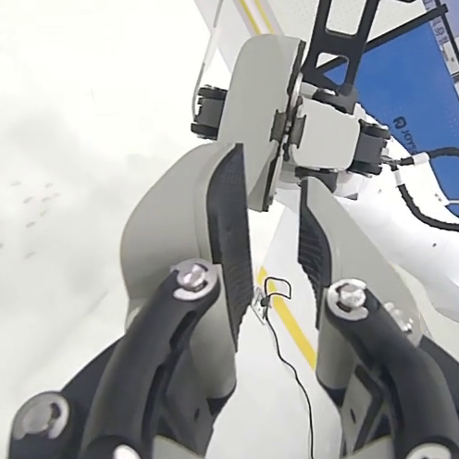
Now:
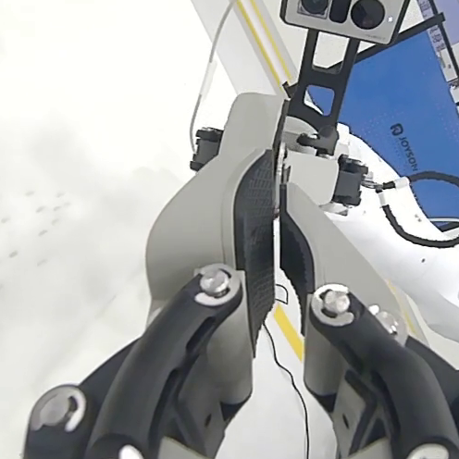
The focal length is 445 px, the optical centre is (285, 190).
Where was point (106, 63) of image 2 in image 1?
[99, 51]
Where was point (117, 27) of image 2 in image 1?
[110, 14]
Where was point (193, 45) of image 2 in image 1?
[191, 35]
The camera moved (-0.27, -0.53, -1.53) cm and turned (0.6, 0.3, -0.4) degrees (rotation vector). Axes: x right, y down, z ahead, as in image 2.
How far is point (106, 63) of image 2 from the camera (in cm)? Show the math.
Same point in image 1: (99, 51)
Lens distortion: small
Corrected for the turn = (99, 51) rotated by (-0.6, -0.3, 0.4) degrees = (98, 54)
Disparity in y = 54 - 63 = -9 px, too small to triangulate
Depth ≈ 46.5 cm
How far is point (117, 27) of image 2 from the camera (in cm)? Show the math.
Same point in image 1: (110, 14)
Lens distortion: small
Corrected for the turn = (110, 14) rotated by (-0.6, -0.3, 0.4) degrees = (109, 18)
Disparity in y = 18 - 27 = -9 px, too small to triangulate
Depth ≈ 50.1 cm
